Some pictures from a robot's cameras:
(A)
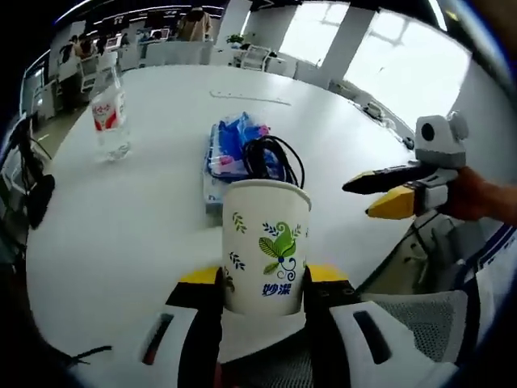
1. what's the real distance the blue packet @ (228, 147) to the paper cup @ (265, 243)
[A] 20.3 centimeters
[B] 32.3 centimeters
A
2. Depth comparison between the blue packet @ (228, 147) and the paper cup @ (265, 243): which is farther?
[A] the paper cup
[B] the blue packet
B
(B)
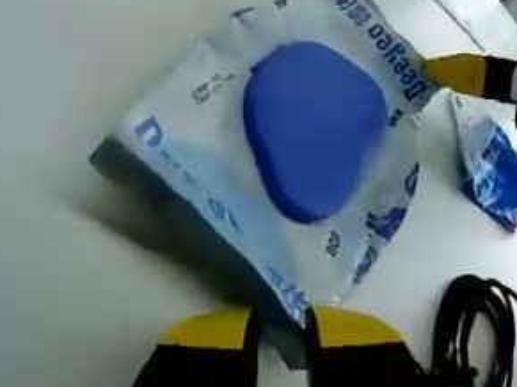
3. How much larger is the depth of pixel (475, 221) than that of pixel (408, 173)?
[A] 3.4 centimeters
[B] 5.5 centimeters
B
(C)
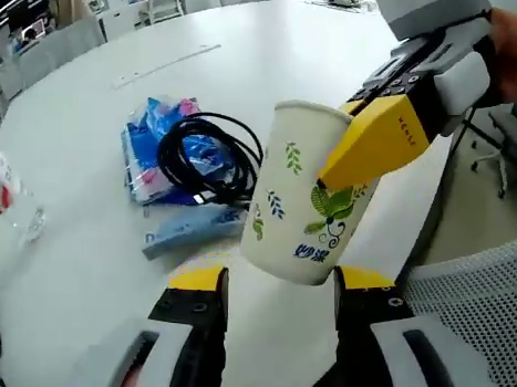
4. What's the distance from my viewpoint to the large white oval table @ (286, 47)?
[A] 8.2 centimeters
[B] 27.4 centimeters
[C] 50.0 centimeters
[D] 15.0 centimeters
C
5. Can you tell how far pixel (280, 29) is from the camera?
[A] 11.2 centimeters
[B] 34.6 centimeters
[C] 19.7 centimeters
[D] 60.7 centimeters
D
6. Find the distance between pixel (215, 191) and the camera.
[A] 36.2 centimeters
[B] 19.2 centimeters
B
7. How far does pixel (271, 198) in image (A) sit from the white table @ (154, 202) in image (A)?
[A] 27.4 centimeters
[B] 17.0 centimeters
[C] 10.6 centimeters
B
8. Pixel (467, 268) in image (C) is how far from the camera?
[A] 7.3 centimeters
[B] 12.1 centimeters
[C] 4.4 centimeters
B
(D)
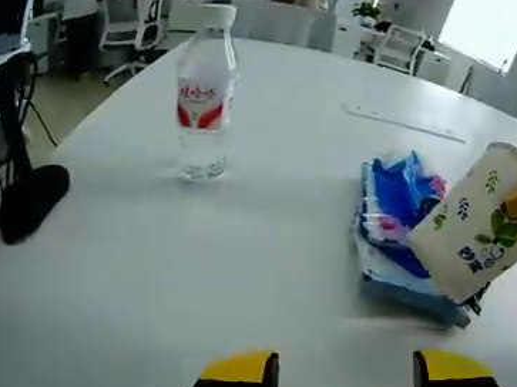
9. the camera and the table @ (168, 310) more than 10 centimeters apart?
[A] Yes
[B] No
A
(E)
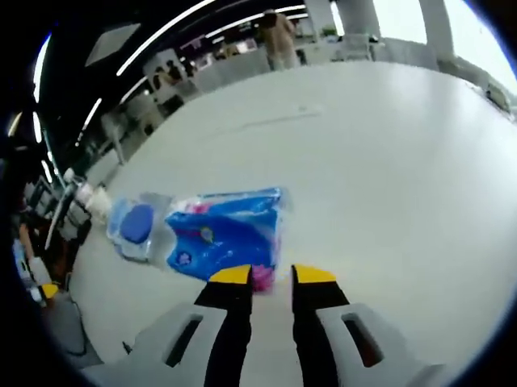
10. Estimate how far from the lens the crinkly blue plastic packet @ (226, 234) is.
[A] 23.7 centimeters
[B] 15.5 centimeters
B
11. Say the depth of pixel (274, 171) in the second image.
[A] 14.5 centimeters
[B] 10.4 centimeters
A
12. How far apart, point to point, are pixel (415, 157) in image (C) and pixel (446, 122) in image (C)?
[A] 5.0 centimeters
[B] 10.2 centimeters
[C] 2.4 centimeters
C
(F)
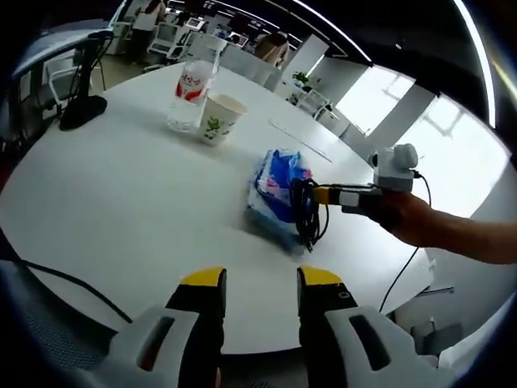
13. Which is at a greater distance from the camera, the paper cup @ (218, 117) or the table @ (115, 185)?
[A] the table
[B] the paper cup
B
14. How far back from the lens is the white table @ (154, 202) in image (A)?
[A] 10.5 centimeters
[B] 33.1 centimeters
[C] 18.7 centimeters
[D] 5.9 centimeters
C
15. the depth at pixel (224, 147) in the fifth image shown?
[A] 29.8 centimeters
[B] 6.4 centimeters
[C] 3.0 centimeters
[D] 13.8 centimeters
A
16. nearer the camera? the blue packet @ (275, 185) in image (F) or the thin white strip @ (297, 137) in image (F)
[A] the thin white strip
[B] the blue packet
B
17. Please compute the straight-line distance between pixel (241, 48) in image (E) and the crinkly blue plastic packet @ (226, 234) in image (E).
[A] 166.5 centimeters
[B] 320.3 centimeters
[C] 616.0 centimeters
B
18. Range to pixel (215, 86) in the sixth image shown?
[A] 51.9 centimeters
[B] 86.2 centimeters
A
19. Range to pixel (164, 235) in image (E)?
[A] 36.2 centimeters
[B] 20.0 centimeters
B
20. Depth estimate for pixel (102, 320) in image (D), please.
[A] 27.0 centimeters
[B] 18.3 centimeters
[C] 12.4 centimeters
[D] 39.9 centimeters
B
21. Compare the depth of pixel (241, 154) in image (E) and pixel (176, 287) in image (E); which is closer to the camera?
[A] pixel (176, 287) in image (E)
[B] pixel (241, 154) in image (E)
A
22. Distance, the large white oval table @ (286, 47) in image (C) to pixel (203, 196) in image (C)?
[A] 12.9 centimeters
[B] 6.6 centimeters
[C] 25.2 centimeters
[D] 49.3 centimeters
D
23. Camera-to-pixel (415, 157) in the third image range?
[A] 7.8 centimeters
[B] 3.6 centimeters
A
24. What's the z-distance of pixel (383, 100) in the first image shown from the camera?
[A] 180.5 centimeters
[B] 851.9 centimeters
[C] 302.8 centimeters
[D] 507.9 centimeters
A
